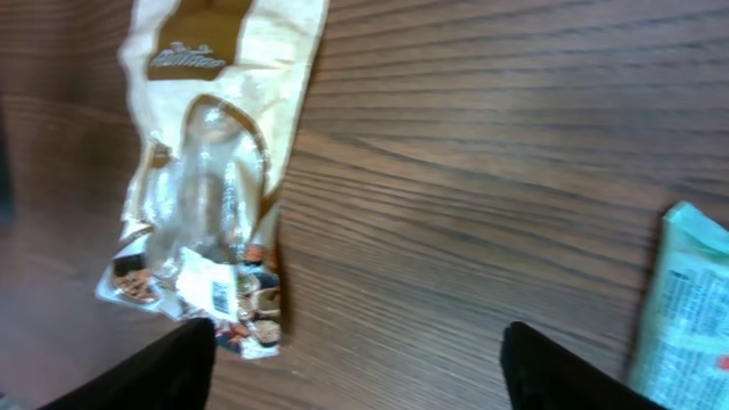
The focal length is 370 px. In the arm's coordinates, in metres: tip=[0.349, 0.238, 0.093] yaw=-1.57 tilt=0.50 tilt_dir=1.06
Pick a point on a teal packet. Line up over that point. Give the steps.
Teal packet: pixel (679, 371)
Going straight down, the gripper lands at: (450, 239)
Offset right in the image: about 0.089 m
Offset up in the image: about -0.031 m
Image right, in the arm's axes = (cos(yaw), sin(yaw)) = (cos(-1.57), sin(-1.57)) = (0.001, -1.000)
Image up, in the arm's axes = (-sin(yaw), cos(yaw)) = (1.000, 0.001)
Move = offset right * image right + offset up * image up = 0.089 * (0.001, -1.000) + (-0.031) * (1.000, 0.001) = (-0.031, -0.089) m
Target = tip + move = (0.349, 0.238) + (-0.031, -0.089) = (0.318, 0.149) m
Length of the move = sqrt((-0.031)^2 + (-0.089)^2) = 0.094 m
Lined up already (within 0.02 m)? 0.094 >= 0.02, so no
